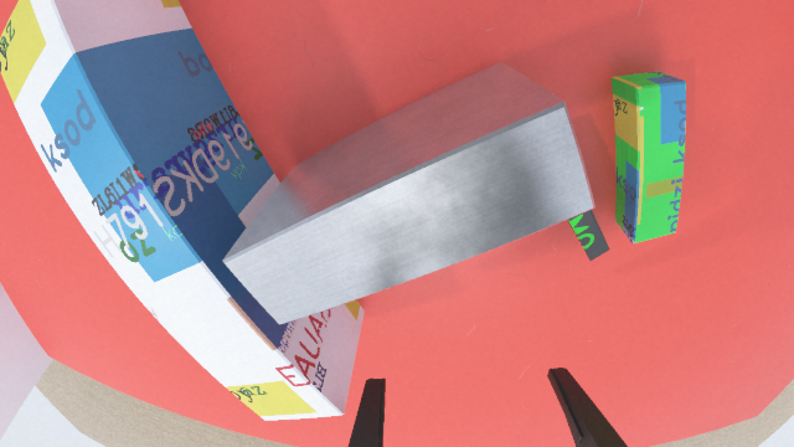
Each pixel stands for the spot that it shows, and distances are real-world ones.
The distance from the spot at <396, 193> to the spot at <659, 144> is 10.9 cm.
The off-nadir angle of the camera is 32 degrees.
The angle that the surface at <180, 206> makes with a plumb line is 0 degrees.
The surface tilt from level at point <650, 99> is 0 degrees.
